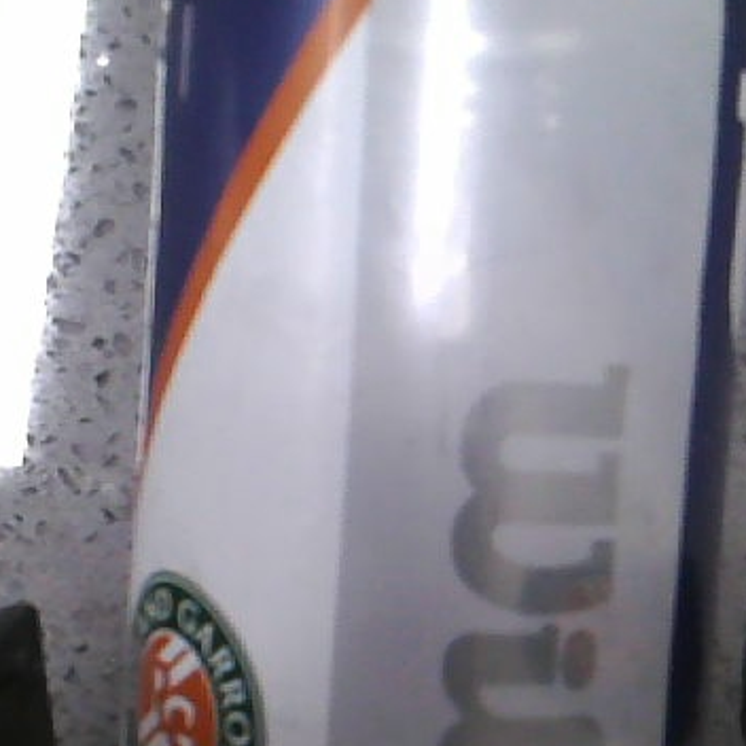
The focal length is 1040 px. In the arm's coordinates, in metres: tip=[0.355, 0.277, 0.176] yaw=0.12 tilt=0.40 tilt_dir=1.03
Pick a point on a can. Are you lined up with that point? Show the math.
Can: at (458, 147)
Spot straight below the gripper: (405, 668)
Gap right in the picture ≈ -0.002 m
Gap up in the picture ≈ 0.052 m
Picture right, in the arm's axes = (cos(yaw), sin(yaw)) = (cos(0.12), sin(0.12)) = (0.993, 0.120)
Picture up, in the arm's axes = (-sin(yaw), cos(yaw)) = (-0.120, 0.993)
Move = gap right × picture right + gap up × picture up = -0.002 × (0.993, 0.120) + 0.052 × (-0.120, 0.993) = (-0.008, 0.051) m
New position = tip + move = (0.355, 0.277) + (-0.008, 0.051) = (0.347, 0.328) m
Distance to move = √((-0.008)² + 0.051²) = 0.052 m
Lined up (within 0.02 m)? 0.052 ≥ 0.02, so no
